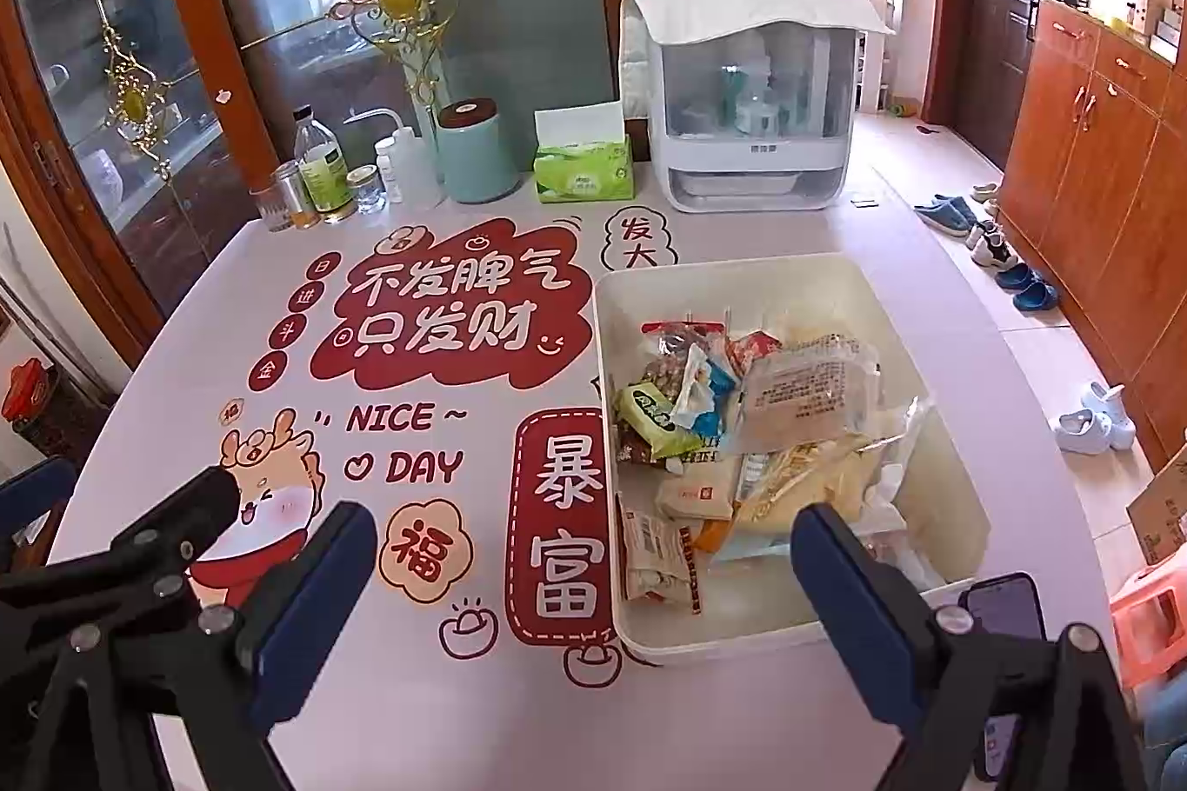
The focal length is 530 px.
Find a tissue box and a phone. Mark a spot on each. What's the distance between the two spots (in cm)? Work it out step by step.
Tissue box: at (592, 171), depth ~ 67.6 cm
Phone: at (1003, 607), depth ~ 27.1 cm
Difference across the image ~ 52.8 cm
Depth difference = 67.6 - 27.1 = 40.5 cm
Straight-line distance = sqrt(difference across the image**2 + depth difference**2) = sqrt(52.8**2 + 40.5**2) = 66.5 cm
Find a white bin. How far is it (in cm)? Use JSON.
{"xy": [752, 602], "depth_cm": 33.0}
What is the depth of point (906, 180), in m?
2.04
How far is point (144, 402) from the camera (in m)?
0.55
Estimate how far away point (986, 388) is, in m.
0.42
